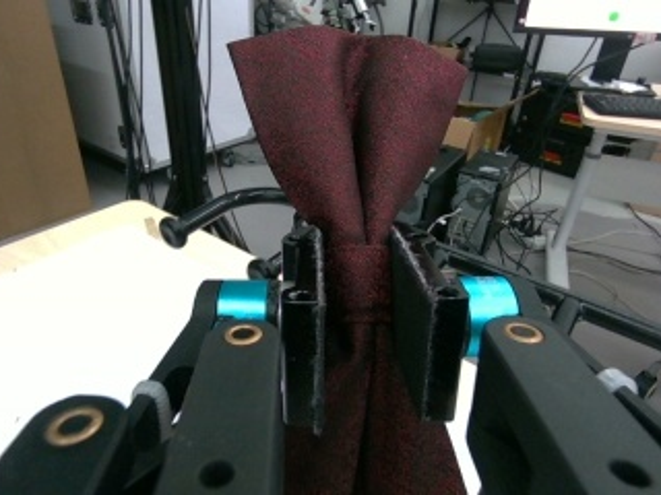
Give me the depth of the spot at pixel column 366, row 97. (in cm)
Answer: 10.7cm
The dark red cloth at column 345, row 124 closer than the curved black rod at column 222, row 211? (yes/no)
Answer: Yes
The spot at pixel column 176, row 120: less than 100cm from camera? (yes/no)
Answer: No
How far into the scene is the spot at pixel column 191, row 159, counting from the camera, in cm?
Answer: 130.2cm
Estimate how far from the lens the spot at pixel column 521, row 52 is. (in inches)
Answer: 95.4in
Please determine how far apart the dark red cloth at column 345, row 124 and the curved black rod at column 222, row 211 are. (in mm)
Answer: 101mm
